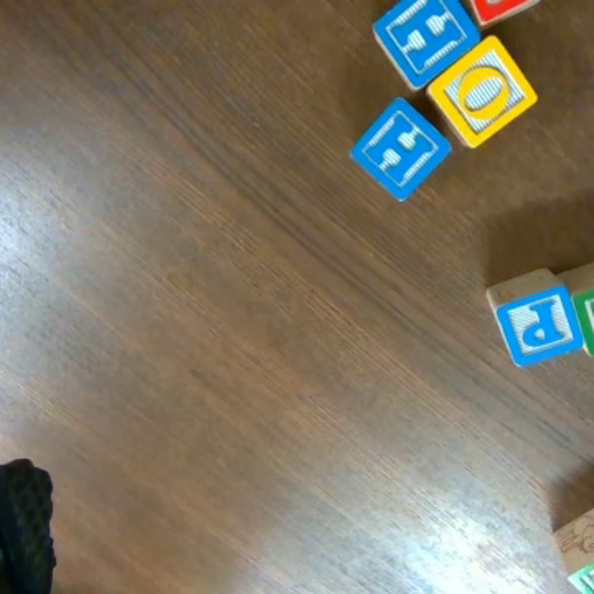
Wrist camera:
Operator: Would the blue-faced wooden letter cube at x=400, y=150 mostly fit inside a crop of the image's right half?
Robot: yes
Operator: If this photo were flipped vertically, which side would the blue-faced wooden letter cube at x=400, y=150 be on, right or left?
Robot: right
